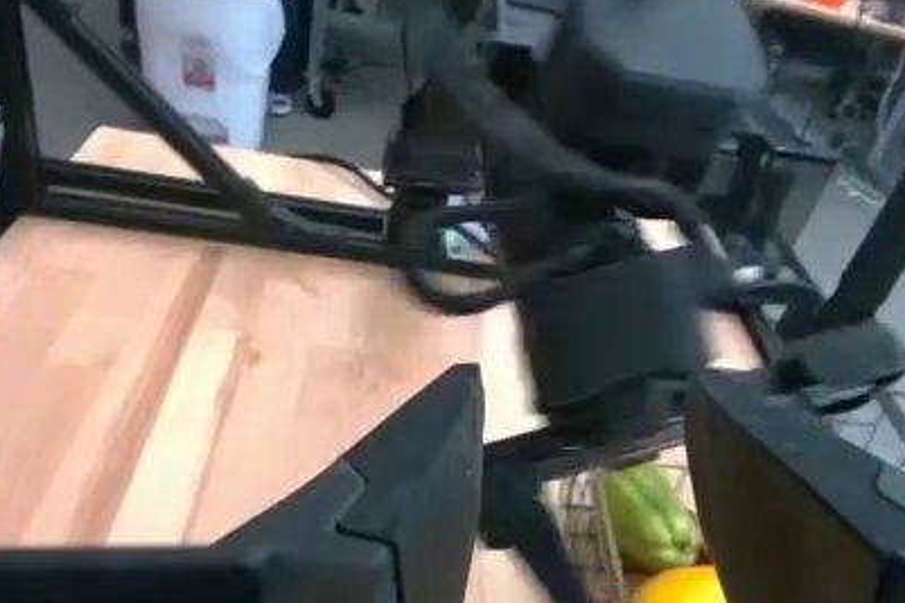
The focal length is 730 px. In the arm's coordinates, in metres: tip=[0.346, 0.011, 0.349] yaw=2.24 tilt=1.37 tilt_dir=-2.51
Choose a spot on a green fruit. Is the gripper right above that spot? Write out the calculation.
Green fruit: pixel (653, 525)
Going straight down, the gripper lands: below the image
Offset right in the image ≈ 0.129 m
Offset up in the image ≈ 0.217 m
Image right, in the arm's axes = (cos(yaw), sin(yaw)) = (cos(2.24), sin(2.24)) = (-0.620, 0.784)
Image up, in the arm's axes = (-sin(yaw), cos(yaw)) = (-0.784, -0.620)
Move = offset right * image right + offset up * image up = 0.129 * (-0.620, 0.784) + 0.217 * (-0.784, -0.620) = (-0.250, -0.033) m
Goal = tip + move = (0.346, 0.011) + (-0.250, -0.033) = (0.096, -0.022) m
Distance to move = sqrt((-0.250)^2 + (-0.033)^2) = 0.252 m
Lined up (within 0.02 m)? 0.252 >= 0.02, so no
